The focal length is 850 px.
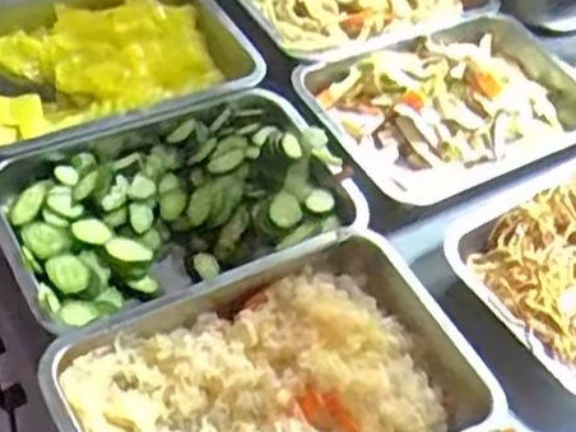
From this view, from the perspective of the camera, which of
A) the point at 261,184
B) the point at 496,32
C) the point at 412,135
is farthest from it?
the point at 496,32

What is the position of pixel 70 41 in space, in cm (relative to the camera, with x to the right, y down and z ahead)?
(-21.7, -17.4, 85.0)

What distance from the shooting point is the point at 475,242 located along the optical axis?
0.749 metres

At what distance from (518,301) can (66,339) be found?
0.356 meters

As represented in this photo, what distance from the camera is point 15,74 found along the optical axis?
848 millimetres

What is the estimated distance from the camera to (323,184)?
0.755 m

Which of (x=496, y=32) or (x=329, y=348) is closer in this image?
(x=329, y=348)

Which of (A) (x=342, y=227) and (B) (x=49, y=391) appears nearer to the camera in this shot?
(B) (x=49, y=391)

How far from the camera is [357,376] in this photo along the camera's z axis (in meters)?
0.632

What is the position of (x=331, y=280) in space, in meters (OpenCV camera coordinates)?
(0.036, 0.053, 0.701)

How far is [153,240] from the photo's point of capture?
2.382 feet

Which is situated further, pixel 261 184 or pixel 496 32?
pixel 496 32

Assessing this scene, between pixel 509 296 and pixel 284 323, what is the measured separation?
0.629 ft

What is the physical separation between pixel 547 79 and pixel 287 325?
0.447m

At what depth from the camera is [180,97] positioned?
799mm

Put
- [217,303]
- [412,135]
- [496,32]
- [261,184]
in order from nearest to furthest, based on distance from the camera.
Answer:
[217,303]
[261,184]
[412,135]
[496,32]

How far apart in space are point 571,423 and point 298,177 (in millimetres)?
304

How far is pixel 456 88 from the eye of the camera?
85.3 cm

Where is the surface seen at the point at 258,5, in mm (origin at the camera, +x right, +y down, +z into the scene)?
(-32, -227, 921)

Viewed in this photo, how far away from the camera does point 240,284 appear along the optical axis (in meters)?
0.677

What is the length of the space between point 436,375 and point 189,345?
198 millimetres

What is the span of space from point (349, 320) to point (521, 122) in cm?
31.9

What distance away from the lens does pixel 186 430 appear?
0.617 meters
